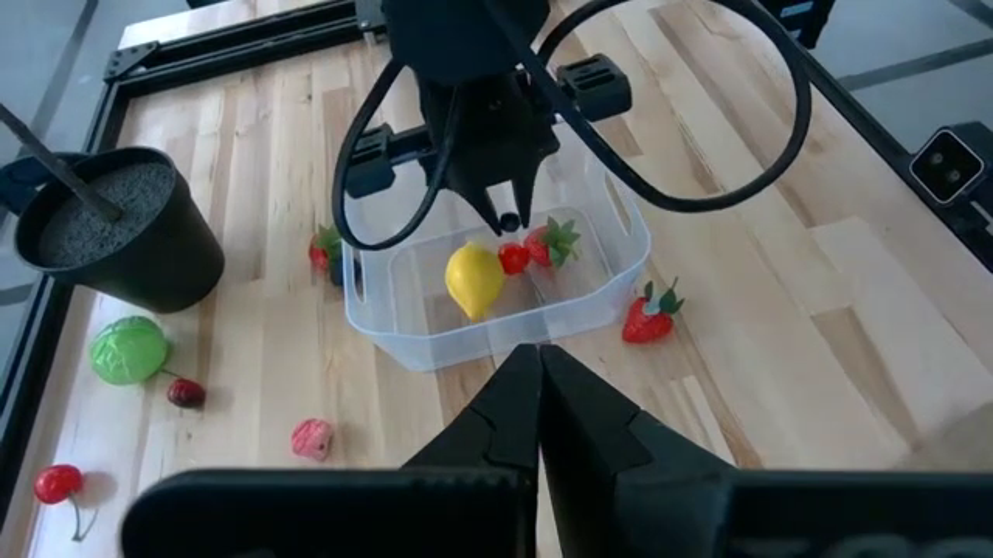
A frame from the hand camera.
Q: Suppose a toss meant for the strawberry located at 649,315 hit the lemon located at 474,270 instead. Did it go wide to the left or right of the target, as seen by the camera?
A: left
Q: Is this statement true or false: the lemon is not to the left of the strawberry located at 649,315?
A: false
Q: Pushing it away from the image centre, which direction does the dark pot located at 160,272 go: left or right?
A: left
